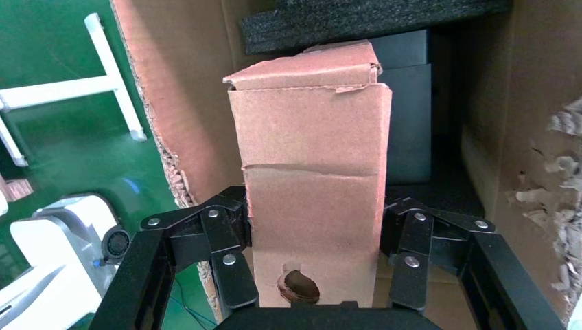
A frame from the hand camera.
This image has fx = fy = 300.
depth of point (193,86)
Report lengths in m. No need to be exact. Reply in plain English. Answer: Seen from the camera, point (193,86) lies at a depth of 0.3 m.
How far away does point (57,176) sit from the point where this was shot? Report lengths in m. No need to be exact. Reply in plain English. Answer: The z-distance from the camera to point (57,176) is 1.8 m.
Estimate the camera's range to point (119,180). Report lengths in m. No need to be exact. Reply in plain English. Answer: The depth of point (119,180) is 1.6 m.
Estimate the depth separation of point (114,160) relative to point (56,18). Report lengths in m. No need to be exact. Reply in plain English. Answer: The difference in camera distance, point (114,160) minus point (56,18), is 0.4 m.
Under 0.8 m from the camera, point (65,225)? Answer: nope
